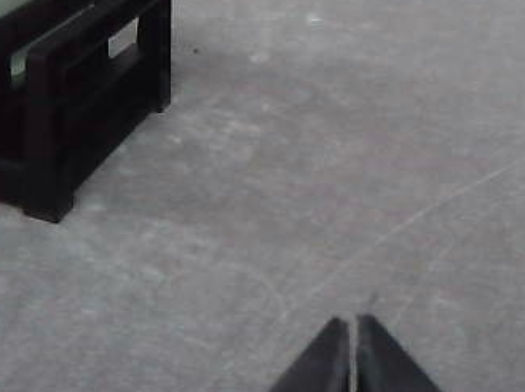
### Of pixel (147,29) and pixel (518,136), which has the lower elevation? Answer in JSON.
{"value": "pixel (518,136)"}

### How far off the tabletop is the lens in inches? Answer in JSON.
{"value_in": 8.2}

